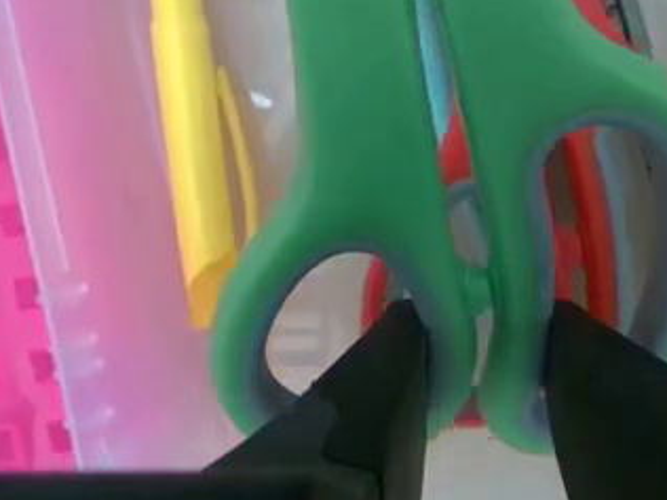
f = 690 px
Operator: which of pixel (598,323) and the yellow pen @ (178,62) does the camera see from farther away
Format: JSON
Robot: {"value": "yellow pen @ (178,62)"}
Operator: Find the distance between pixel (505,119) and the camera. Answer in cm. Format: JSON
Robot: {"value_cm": 7.7}
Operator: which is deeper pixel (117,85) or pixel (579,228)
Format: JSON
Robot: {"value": "pixel (117,85)"}
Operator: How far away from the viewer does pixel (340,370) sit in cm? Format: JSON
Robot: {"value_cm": 8.2}
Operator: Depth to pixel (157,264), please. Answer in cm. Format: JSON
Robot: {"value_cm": 14.5}
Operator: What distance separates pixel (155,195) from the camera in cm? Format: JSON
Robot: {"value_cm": 14.7}
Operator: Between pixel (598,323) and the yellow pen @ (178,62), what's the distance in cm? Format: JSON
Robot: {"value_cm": 9.5}
